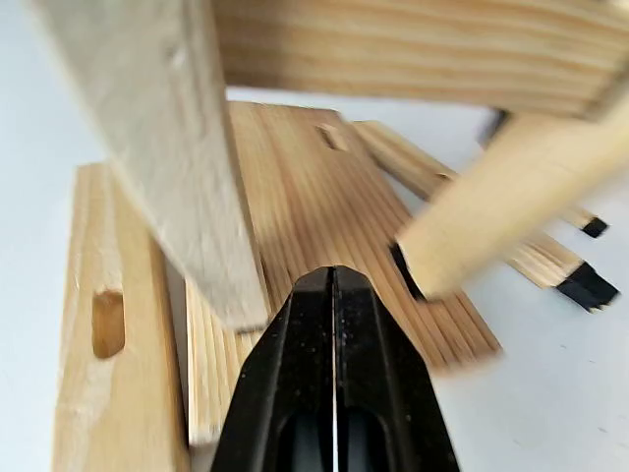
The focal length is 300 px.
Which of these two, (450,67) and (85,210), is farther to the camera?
(85,210)

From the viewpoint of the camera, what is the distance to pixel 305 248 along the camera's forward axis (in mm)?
151

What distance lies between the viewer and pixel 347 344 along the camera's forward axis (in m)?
0.06

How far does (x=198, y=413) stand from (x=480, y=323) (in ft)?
0.41

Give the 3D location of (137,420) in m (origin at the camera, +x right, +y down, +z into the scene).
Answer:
(-0.063, 0.056, 0.100)

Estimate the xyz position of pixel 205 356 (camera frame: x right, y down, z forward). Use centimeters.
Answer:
(-4.5, 3.9, 11.4)

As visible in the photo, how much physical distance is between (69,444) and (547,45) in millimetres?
170

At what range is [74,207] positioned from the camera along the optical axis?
0.480 feet

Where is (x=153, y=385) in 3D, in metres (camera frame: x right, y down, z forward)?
(-0.061, 0.046, 0.106)

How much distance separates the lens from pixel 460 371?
125 mm

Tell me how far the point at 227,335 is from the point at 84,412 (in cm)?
5.1

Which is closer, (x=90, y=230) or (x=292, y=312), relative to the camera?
(x=292, y=312)

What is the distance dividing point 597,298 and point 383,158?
0.583ft

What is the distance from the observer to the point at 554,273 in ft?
0.63

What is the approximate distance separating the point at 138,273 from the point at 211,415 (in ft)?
0.23

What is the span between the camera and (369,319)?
0.07 m

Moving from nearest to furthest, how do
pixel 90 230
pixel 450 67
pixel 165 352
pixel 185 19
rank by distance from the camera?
pixel 185 19 < pixel 450 67 < pixel 165 352 < pixel 90 230

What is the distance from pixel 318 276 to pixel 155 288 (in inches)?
3.31

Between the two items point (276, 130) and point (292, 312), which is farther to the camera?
point (276, 130)

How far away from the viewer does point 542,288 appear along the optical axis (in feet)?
0.67

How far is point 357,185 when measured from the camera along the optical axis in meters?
0.20

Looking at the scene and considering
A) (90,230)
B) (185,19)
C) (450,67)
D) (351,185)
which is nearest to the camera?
(185,19)

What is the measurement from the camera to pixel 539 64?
6.6cm
